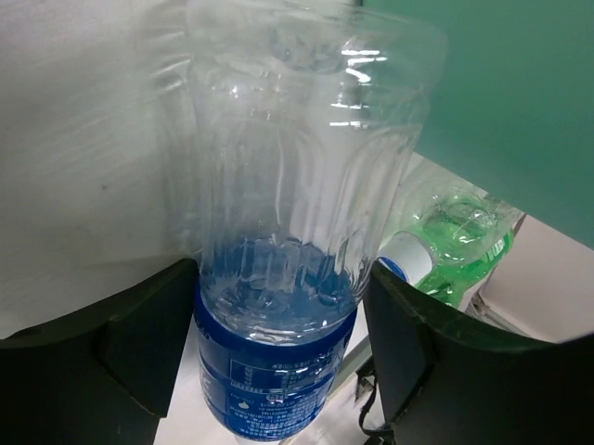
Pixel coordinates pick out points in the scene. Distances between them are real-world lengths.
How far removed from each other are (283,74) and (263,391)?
4.40 inches

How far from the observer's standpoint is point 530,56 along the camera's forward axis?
9.8 cm

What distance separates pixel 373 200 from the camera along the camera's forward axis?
0.699 feet

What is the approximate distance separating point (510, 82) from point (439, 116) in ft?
0.089

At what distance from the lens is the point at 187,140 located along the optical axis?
11.9 centimetres

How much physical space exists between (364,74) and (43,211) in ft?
0.404

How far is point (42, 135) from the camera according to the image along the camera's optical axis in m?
0.091

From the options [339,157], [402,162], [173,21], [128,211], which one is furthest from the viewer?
[402,162]

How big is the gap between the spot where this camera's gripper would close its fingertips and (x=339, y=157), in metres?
0.056

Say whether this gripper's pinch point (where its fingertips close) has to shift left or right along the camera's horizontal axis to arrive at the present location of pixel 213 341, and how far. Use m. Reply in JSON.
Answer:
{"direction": "left", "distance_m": 0.021}

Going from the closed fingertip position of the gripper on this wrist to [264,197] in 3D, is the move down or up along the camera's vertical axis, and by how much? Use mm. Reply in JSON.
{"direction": "up", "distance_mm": 28}

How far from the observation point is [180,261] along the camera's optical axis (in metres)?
0.140

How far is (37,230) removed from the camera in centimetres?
10.2

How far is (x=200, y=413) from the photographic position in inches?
8.83

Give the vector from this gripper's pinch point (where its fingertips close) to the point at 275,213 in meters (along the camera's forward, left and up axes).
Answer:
(0.002, 0.001, 0.022)

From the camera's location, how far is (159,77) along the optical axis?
0.103 meters

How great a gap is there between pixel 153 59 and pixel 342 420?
0.524 meters

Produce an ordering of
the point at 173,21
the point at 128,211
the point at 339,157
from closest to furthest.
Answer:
the point at 173,21, the point at 128,211, the point at 339,157

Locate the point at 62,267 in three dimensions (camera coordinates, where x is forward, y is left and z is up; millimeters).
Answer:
(113, 71, -13)

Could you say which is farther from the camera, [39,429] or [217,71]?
[217,71]

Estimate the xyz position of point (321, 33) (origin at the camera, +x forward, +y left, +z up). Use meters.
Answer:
(0.131, -0.011, 0.070)

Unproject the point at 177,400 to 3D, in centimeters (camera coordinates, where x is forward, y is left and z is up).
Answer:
(19.8, 6.2, -9.6)

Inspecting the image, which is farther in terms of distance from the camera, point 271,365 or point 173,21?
point 271,365

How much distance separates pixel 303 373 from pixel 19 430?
8.2 centimetres

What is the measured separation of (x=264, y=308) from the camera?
12.2cm

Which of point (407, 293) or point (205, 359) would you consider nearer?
point (407, 293)

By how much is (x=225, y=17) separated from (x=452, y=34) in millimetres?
70
